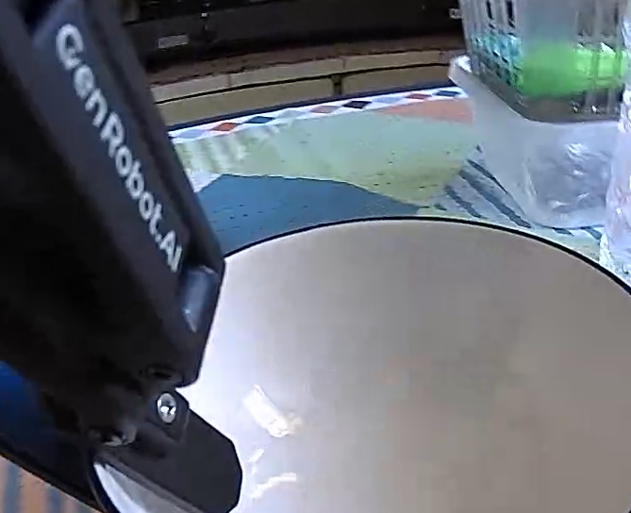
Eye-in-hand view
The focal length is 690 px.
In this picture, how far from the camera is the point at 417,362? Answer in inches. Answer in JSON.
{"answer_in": 6.2}
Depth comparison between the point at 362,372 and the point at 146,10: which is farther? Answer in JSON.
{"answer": "point at 146,10"}
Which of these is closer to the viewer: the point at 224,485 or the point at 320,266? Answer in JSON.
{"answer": "point at 224,485"}
